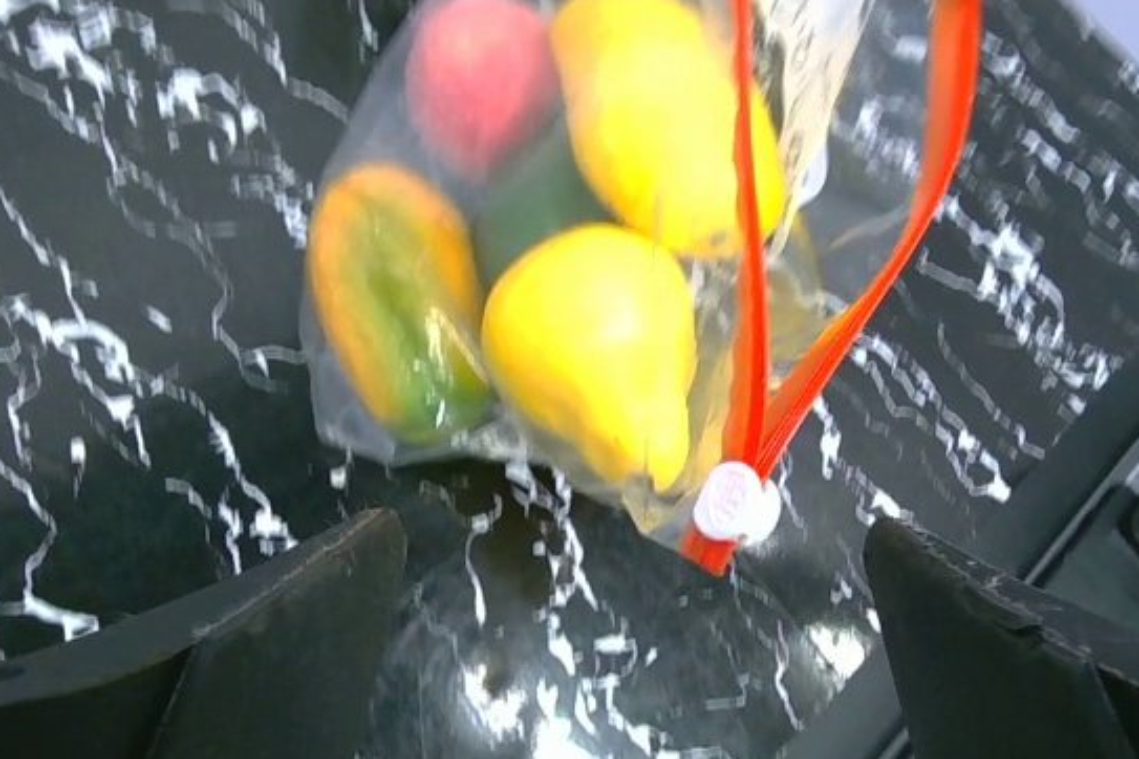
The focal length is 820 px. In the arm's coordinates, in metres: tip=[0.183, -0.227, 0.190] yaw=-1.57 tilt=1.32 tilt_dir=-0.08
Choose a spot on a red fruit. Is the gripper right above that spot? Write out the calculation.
Red fruit: at (481, 78)
Spot straight below the gripper: (498, 685)
Offset right in the picture ≈ -0.037 m
Offset up in the picture ≈ 0.202 m
Picture right, in the arm's axes = (cos(yaw), sin(yaw)) = (cos(-1.57), sin(-1.57)) = (0.001, -1.000)
Picture up, in the arm's axes = (-sin(yaw), cos(yaw)) = (1.000, 0.001)
Move = offset right × picture right + offset up × picture up = -0.037 × (0.001, -1.000) + 0.202 × (1.000, 0.001) = (0.202, 0.037) m
New position = tip + move = (0.183, -0.227) + (0.202, 0.037) = (0.385, -0.190) m
Distance to move = √(0.202² + 0.037²) = 0.205 m
Lined up (within 0.02 m)? 0.205 ≥ 0.02, so no
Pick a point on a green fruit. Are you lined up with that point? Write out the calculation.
Green fruit: at (542, 198)
Spot straight below the gripper: (498, 685)
Offset right in the picture ≈ -0.012 m, ignoring height (the point only appears right of the landing spot because of the viewpoint)
Offset up in the picture ≈ 0.143 m
Picture right, in the arm's axes = (cos(yaw), sin(yaw)) = (cos(-1.57), sin(-1.57)) = (0.001, -1.000)
Picture up, in the arm's axes = (-sin(yaw), cos(yaw)) = (1.000, 0.001)
Move = offset right × picture right + offset up × picture up = -0.012 × (0.001, -1.000) + 0.143 × (1.000, 0.001) = (0.143, 0.012) m
New position = tip + move = (0.183, -0.227) + (0.143, 0.012) = (0.326, -0.215) m
Distance to move = √(0.143² + 0.012²) = 0.144 m
Lined up (within 0.02 m)? 0.144 ≥ 0.02, so no
